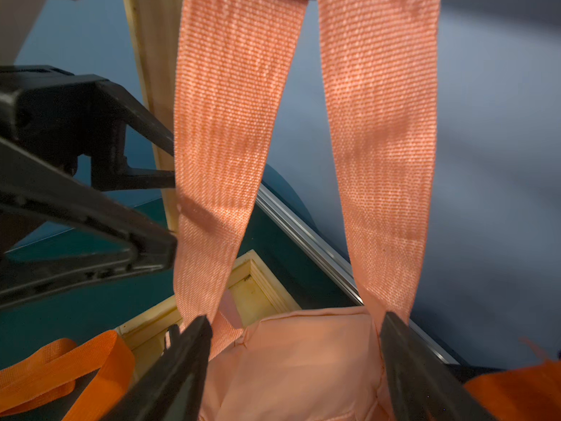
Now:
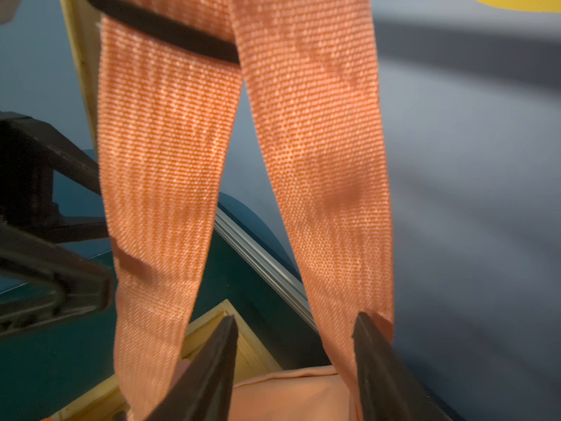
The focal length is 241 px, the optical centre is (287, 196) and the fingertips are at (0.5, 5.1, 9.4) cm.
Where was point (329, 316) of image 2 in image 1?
[363, 246]
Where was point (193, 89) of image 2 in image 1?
[260, 23]
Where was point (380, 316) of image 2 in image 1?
[413, 244]
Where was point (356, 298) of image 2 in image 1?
[392, 226]
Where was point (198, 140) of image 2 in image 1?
[260, 75]
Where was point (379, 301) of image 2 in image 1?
[414, 229]
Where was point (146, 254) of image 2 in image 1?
[208, 182]
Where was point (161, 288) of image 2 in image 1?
[218, 215]
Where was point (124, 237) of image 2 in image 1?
[191, 165]
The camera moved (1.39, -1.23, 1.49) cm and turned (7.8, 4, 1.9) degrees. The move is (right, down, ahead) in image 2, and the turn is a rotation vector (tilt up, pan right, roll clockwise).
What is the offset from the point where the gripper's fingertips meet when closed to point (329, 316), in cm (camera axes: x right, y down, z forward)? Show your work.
Match in image 1: (363, 246)
Lens distortion: small, but non-square pixels can throw off triangulation
Depth by eye: about 10.4 cm
Right of the camera: about 1.8 cm
Down from the camera: about 4.9 cm
Offset = (right, down, depth) - fingertips = (1.8, 4.9, 10.4) - (0.5, 5.1, 9.4) = (1.3, -0.2, 1.0) cm
Is that point where the fingertips would close? maybe
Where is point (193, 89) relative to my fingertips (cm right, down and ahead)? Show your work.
Match in image 1: (260, 23)
Lens distortion: small
Corrected for the turn = (260, 23) rotated by (-7.8, -4, -1.9) degrees = (241, 68)
Shift in x = 241 - 193 = 48 px
Pixels from centre = 241 - 287 = -46 px
Depth = (focal length * move right - pixels from centre * move ahead) / shift = (241 * 1.39 - (-46) * 1.49) / 48 = (334.99 - (-68.54)) / 48 = 403.53 / 48 = 8.4 cm
Right of the camera: about -3.3 cm
Down from the camera: about -3.5 cm
Offset = (right, down, depth) - fingertips = (-3.3, -3.5, 8.4) - (0.5, 5.1, 9.4) = (-3.8, -8.6, -1.0) cm
Is that point where the fingertips would close? no
